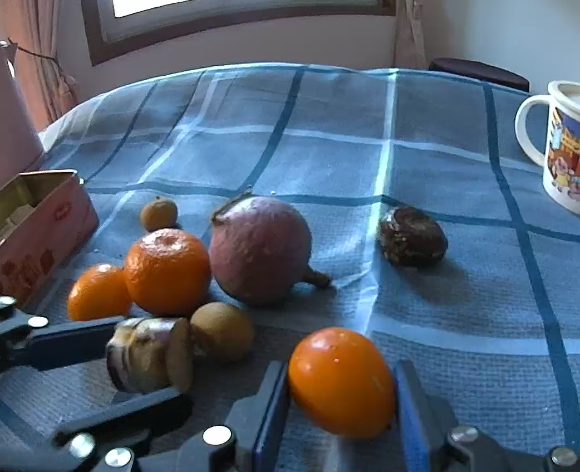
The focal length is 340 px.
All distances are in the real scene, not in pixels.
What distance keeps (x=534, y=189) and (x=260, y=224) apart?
0.801 ft

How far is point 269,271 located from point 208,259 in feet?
0.121

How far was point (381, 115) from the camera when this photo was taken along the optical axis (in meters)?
0.314

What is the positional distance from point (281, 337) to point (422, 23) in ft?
8.856

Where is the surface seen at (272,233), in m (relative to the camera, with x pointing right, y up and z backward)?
(-0.007, 0.001, -0.145)

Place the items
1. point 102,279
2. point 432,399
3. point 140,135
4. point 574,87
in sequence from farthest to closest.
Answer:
1. point 140,135
2. point 574,87
3. point 102,279
4. point 432,399

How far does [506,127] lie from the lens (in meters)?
0.279

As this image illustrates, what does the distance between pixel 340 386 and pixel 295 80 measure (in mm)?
340

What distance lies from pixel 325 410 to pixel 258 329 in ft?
0.224

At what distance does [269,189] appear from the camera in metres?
0.261

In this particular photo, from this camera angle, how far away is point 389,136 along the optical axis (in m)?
0.305

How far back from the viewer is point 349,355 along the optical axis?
0.333 feet

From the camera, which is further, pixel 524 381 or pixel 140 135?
pixel 140 135

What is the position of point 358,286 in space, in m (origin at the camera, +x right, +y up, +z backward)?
(0.035, -0.025, -0.169)

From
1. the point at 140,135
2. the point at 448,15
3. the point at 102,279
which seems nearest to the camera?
the point at 102,279

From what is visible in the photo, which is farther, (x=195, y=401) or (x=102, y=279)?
(x=102, y=279)

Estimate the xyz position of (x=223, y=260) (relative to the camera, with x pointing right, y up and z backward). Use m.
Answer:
(-0.029, -0.010, -0.148)

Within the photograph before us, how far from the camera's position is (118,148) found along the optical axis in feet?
1.222

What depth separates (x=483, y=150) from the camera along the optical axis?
281 mm

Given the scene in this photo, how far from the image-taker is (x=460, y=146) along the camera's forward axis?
0.287 meters

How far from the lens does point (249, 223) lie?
146 millimetres

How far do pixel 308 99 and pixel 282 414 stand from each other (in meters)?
0.317

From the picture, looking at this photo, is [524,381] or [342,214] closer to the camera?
[524,381]
